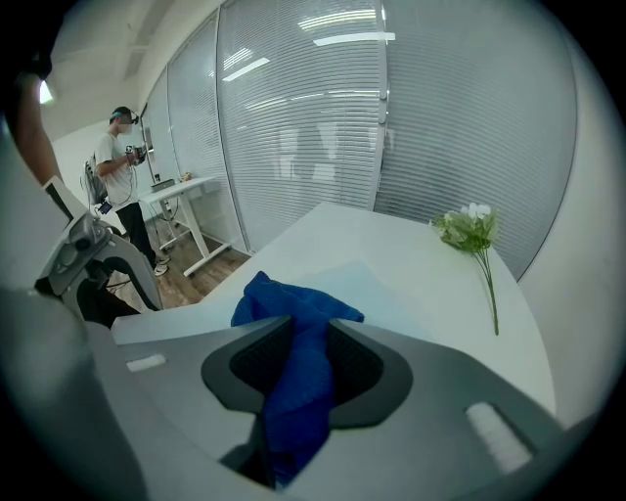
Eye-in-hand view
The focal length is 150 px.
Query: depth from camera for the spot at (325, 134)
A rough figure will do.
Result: 25 inches
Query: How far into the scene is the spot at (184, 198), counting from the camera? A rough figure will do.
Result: 41 inches
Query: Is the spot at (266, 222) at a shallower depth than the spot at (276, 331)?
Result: nope
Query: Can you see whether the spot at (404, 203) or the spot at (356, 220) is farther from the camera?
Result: the spot at (404, 203)
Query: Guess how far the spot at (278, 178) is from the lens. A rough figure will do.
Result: 36 inches
